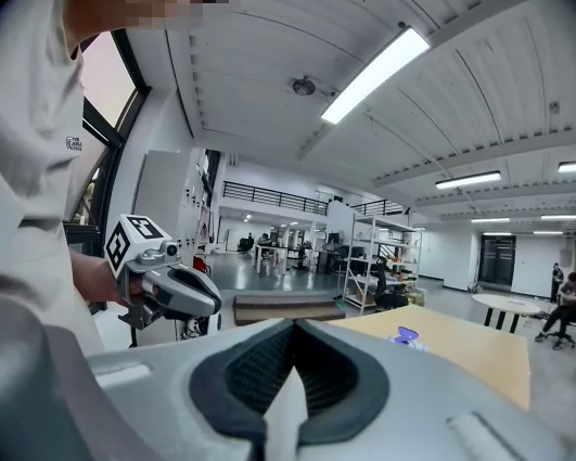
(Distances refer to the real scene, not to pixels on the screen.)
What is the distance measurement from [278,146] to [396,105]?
2042 millimetres

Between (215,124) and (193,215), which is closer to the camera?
(193,215)

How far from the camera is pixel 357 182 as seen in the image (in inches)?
137.04

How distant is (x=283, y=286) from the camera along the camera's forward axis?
325.8 cm

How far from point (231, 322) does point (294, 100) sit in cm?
307.6

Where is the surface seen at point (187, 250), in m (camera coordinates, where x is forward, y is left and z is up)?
(1.666, 1.129, -0.208)

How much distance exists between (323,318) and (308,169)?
111.34 inches

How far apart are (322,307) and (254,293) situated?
1.28 meters

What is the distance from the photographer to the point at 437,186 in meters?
2.33

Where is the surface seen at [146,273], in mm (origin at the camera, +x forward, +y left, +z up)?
(174, 187, -55)

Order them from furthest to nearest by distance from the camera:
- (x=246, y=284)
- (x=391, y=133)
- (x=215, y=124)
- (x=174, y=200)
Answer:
1. (x=246, y=284)
2. (x=215, y=124)
3. (x=391, y=133)
4. (x=174, y=200)

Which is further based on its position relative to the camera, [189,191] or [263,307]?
[263,307]

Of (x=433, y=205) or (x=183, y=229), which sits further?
(x=433, y=205)

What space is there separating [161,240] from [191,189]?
159.7 centimetres

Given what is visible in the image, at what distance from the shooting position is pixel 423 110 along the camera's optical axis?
4.402 ft

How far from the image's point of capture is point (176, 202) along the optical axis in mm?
1264

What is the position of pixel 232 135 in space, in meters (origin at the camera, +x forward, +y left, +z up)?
(2.629, 0.987, 1.698)

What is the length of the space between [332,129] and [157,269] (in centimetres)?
236.6

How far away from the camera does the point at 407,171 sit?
9.095 ft

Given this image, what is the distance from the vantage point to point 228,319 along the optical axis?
214.0cm

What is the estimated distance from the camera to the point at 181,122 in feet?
5.87

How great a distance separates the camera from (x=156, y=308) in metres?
0.19

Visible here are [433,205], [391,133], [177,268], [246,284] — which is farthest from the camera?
[433,205]
